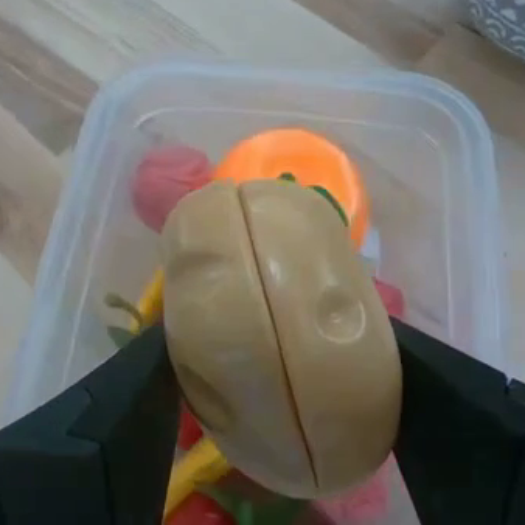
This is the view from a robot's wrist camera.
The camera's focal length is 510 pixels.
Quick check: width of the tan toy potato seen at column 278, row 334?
Just about 0.035m.
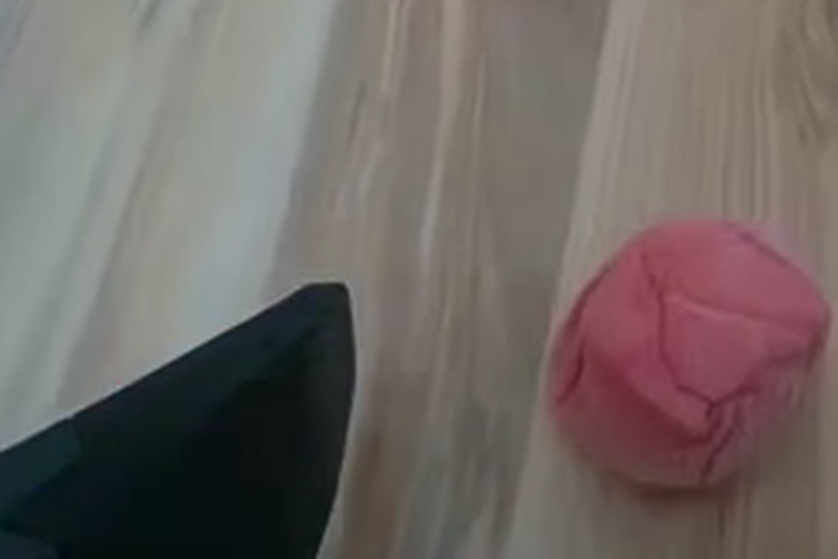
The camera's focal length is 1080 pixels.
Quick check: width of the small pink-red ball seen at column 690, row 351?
Just about 0.023m.
